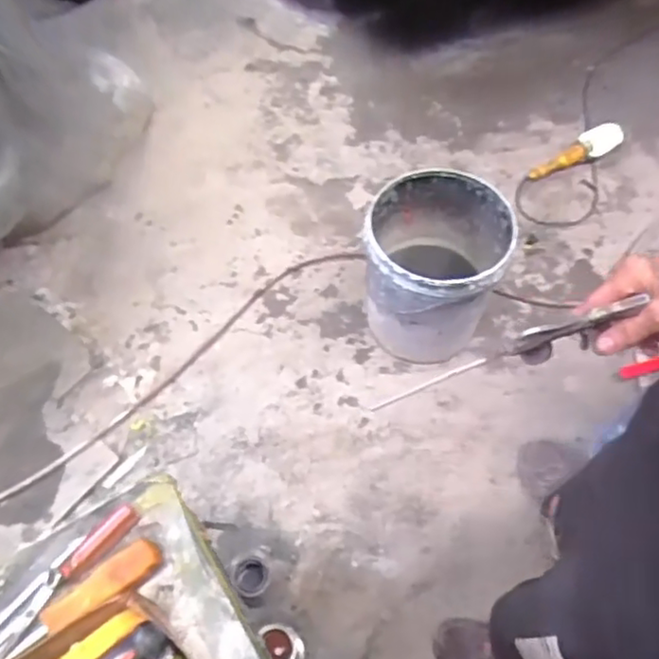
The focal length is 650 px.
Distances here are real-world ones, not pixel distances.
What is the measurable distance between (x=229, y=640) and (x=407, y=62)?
1738 mm

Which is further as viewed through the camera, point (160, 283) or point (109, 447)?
point (160, 283)

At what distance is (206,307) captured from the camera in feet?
5.142

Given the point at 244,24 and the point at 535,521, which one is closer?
the point at 535,521

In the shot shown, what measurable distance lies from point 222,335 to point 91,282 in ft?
1.223

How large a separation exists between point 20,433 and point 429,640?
0.963 meters

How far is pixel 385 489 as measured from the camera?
136.0 centimetres

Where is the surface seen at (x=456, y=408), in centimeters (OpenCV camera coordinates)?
(28.4, 17.6, 144.2)

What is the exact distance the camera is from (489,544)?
1.301 meters

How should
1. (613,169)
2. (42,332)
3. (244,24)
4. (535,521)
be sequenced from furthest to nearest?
(244,24) → (613,169) → (42,332) → (535,521)

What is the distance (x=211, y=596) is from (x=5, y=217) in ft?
3.580

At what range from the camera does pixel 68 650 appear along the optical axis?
19.39 inches

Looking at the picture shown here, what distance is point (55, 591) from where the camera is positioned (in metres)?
0.571

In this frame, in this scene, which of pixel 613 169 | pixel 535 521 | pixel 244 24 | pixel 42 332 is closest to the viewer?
pixel 535 521

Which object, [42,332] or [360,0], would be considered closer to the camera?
[42,332]

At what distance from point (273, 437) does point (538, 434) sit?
58.3 cm

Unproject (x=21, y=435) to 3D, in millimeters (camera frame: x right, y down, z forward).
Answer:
(-680, 233, 1427)

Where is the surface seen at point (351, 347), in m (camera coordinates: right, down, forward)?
(0.052, 0.041, 1.519)

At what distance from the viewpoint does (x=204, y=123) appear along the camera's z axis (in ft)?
5.895

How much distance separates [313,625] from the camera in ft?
4.001

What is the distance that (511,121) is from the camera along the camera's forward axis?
5.828ft

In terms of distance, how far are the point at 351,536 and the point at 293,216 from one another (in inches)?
31.92

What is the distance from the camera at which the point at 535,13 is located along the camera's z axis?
71.59 inches
